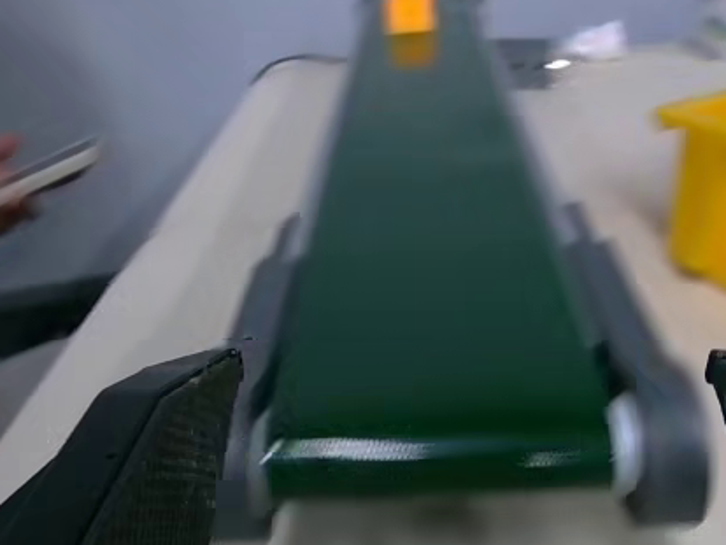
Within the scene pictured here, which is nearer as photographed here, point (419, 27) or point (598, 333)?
point (598, 333)

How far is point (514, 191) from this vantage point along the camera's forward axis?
0.20 m

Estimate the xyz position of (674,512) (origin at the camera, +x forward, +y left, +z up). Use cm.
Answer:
(12.7, -6.0, -4.6)

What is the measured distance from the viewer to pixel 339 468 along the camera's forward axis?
13.0 centimetres

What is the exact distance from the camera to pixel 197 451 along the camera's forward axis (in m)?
0.09

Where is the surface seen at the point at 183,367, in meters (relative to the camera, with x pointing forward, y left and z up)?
(0.091, 0.023, -0.012)

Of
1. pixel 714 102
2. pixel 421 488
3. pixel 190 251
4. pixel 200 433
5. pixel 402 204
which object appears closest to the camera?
pixel 200 433

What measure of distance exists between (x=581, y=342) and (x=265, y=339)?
0.07 metres

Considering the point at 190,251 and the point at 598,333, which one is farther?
the point at 190,251

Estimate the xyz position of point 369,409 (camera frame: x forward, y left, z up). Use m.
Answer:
(0.130, -0.001, -0.026)

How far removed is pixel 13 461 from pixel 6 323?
697 millimetres

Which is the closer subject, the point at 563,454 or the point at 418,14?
the point at 563,454

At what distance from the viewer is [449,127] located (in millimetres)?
247

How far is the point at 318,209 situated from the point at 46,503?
0.471 ft

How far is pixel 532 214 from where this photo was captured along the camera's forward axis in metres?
0.19

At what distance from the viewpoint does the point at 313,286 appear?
16.4cm

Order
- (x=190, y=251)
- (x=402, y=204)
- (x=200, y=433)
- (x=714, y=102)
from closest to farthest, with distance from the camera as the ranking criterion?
(x=200, y=433), (x=402, y=204), (x=714, y=102), (x=190, y=251)

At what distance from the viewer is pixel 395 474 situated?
122 millimetres

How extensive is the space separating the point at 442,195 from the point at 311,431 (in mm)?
94

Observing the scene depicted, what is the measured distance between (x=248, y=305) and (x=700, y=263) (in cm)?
22.0

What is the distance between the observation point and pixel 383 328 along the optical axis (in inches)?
5.77

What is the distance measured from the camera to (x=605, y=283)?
0.535 feet

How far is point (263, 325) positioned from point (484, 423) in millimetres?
58
